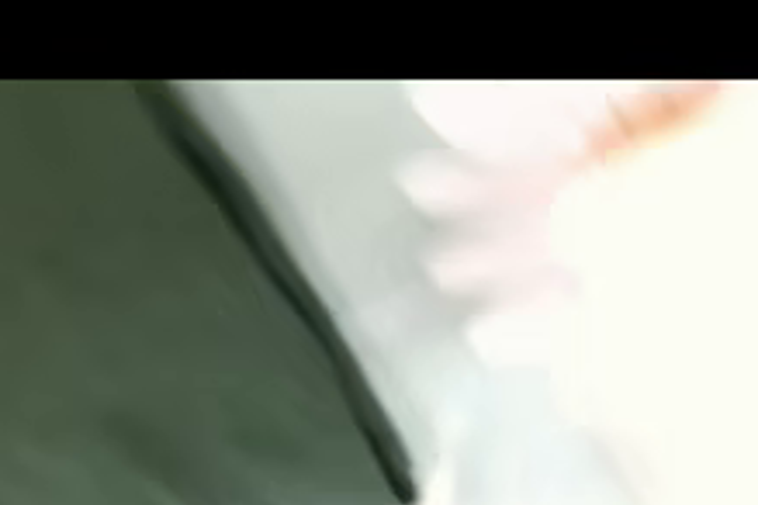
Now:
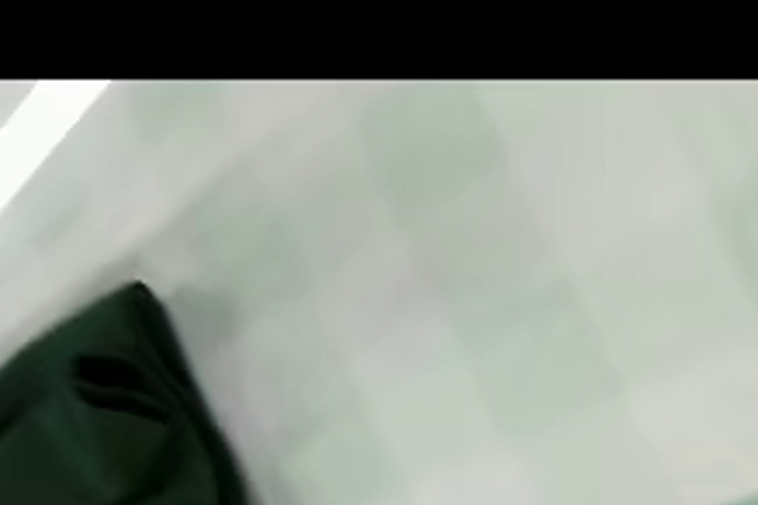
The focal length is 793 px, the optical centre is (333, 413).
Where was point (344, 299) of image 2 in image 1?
out of view
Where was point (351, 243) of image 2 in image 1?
out of view
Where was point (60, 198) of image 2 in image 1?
out of view
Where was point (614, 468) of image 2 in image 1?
out of view
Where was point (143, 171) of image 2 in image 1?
out of view
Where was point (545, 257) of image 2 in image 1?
out of view
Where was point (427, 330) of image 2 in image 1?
out of view
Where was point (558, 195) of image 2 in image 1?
out of view
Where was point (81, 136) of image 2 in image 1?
out of view
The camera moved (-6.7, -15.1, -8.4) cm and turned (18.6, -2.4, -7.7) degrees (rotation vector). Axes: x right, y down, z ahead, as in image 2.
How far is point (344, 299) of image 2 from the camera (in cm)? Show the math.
Same point in image 1: out of view, so can't triangulate
Estimated depth ≈ 27.9 cm
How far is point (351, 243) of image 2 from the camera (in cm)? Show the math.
Same point in image 1: out of view, so can't triangulate
Estimated depth ≈ 27.4 cm
